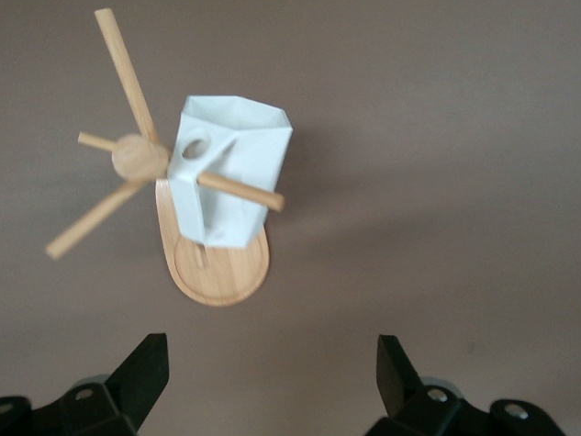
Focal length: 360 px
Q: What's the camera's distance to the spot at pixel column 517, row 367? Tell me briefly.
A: Its depth is about 22.6 in.
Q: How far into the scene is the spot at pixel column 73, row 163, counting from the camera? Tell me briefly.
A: It's about 18.1 in away.
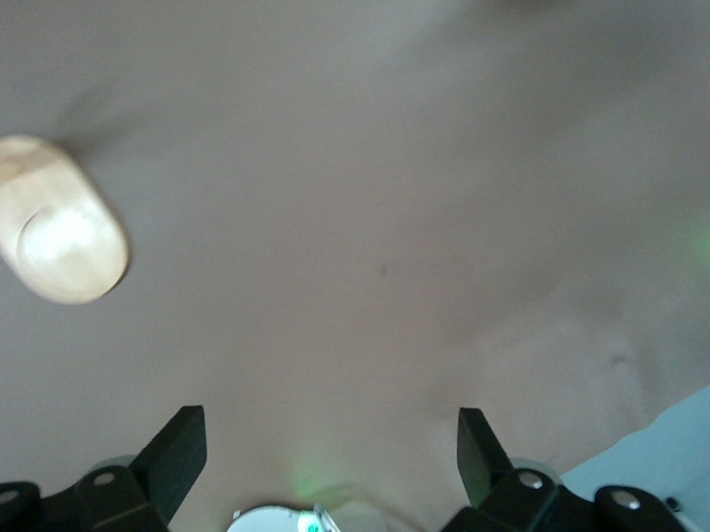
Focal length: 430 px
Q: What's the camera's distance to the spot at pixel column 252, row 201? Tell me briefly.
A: Its depth is about 23.2 in.
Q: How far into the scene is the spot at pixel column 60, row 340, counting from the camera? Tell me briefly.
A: It's about 23.3 in away.
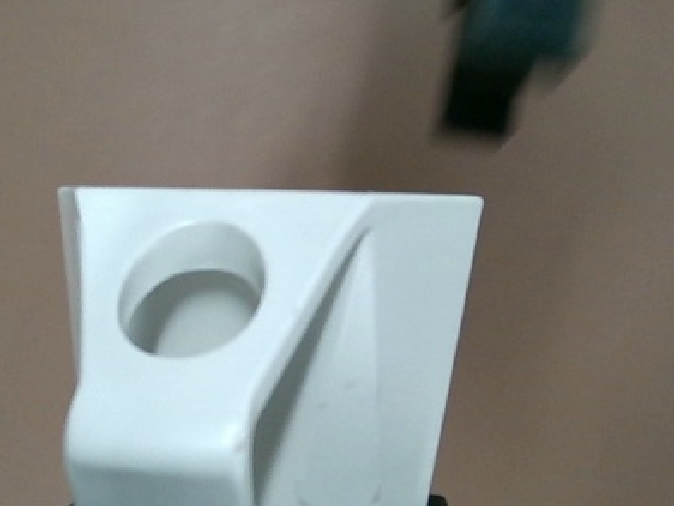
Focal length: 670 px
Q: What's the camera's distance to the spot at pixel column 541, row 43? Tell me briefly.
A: Its depth is about 9.3 in.
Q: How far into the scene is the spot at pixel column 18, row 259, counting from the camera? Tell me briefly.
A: It's about 19.7 in away.
